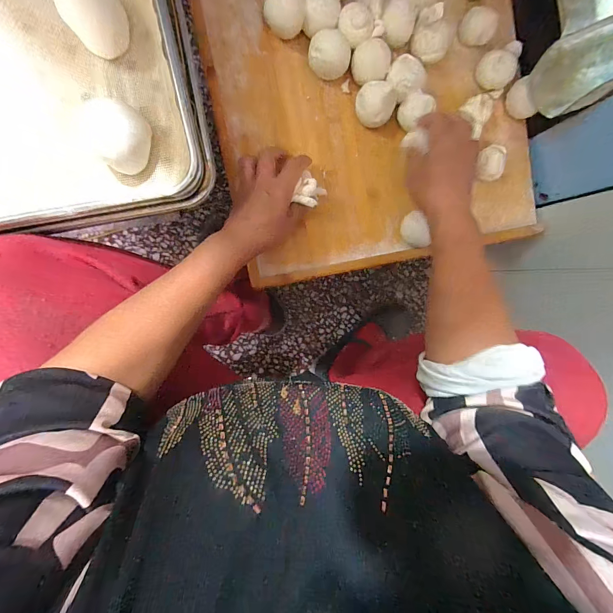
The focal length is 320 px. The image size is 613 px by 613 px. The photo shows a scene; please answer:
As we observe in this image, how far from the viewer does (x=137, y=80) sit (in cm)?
31.6

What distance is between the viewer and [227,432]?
210 millimetres

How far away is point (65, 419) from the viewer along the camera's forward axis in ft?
0.660

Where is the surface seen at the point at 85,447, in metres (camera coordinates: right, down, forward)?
(-0.132, 0.084, 0.190)

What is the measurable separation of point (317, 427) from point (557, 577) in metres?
0.144

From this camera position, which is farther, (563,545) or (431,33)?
(431,33)

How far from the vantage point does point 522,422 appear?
0.252 metres

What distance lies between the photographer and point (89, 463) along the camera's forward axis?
17.6cm

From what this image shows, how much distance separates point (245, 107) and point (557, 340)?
486 mm

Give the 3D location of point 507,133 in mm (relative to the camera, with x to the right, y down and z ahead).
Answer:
(287, -247, 452)

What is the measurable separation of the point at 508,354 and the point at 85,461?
1.054 feet

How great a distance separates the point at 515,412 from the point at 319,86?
43.9 centimetres

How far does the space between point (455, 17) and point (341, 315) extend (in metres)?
0.503

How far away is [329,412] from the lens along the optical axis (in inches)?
9.57

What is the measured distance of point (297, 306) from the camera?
27.09 inches

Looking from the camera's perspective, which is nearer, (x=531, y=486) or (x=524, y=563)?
(x=524, y=563)

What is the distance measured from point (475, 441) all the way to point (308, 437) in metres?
0.134

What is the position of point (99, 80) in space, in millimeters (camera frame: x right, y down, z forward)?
(-202, -220, 309)

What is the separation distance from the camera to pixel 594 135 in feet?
1.315

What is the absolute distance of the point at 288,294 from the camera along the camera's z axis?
2.238ft

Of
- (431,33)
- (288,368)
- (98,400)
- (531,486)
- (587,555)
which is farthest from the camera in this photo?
(288,368)

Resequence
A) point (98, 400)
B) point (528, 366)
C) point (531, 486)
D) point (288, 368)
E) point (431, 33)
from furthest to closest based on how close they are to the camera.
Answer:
point (288, 368), point (431, 33), point (528, 366), point (98, 400), point (531, 486)

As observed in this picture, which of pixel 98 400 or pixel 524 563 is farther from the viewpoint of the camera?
pixel 98 400
